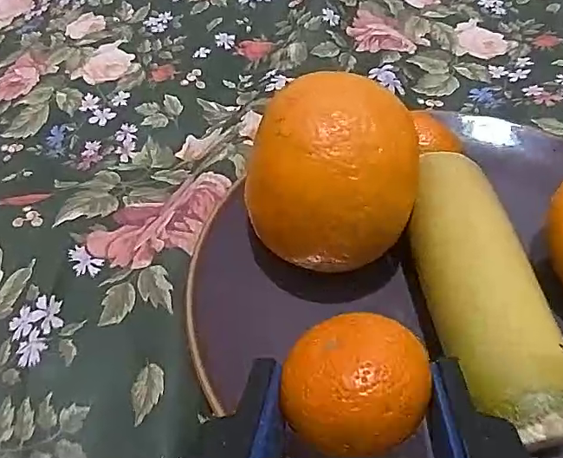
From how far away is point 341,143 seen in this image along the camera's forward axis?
15.1 centimetres

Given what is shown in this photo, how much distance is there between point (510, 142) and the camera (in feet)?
0.720

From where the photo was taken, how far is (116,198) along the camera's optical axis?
0.223m

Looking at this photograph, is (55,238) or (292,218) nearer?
(292,218)

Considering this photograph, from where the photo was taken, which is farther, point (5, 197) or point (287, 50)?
point (287, 50)

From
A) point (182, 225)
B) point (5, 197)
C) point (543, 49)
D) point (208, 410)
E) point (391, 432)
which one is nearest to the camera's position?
point (391, 432)

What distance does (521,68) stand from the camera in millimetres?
294

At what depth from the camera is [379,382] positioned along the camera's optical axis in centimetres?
10.0

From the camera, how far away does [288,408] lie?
4.17 inches

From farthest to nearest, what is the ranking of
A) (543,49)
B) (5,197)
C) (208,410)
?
(543,49)
(5,197)
(208,410)

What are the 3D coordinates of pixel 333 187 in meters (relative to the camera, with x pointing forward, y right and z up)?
(0.150, 0.014, 0.012)

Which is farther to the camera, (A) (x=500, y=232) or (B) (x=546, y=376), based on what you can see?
(A) (x=500, y=232)

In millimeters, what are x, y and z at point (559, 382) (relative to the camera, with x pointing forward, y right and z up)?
(117, 69, -39)

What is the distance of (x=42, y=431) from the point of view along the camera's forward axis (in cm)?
14.0

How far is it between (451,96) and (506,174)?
0.319ft

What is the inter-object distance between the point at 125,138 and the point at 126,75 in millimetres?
64

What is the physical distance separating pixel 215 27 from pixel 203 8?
0.033 metres

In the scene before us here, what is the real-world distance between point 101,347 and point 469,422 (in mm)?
117

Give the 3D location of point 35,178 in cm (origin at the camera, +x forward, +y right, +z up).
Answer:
(25.3, -12.7, 2.6)

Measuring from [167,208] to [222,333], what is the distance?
0.072 meters

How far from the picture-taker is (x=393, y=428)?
9.8cm

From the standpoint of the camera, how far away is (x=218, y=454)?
87 mm

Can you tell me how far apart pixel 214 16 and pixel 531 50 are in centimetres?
21.6
